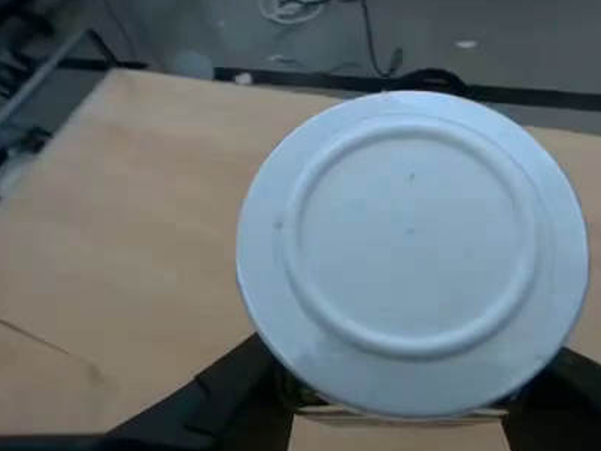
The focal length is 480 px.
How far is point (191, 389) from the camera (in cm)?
7.1
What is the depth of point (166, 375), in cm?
22.8
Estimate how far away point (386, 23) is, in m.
1.838
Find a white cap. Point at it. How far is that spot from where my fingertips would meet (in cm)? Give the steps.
Where the fingertips would meet: pixel (393, 336), depth ~ 10.9 cm
White cap: pixel (413, 244), depth ~ 6.1 cm
Forward = object depth - fingertip depth = 6.1 - 10.9 = -4.8 cm
Right of the fingertips ~ -0.2 cm
Down from the fingertips ~ -2.0 cm
Distance = sqrt(forward**2 + right**2 + down**2) = sqrt((-4.8)**2 + (-0.2)**2 + (-2.0)**2) = 5.2 cm
